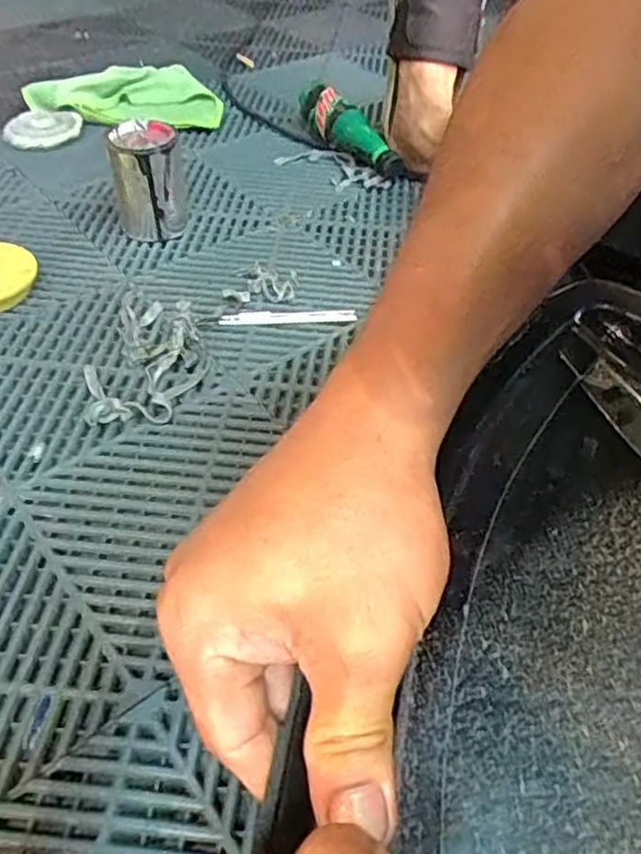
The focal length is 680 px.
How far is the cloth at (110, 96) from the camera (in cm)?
95.7
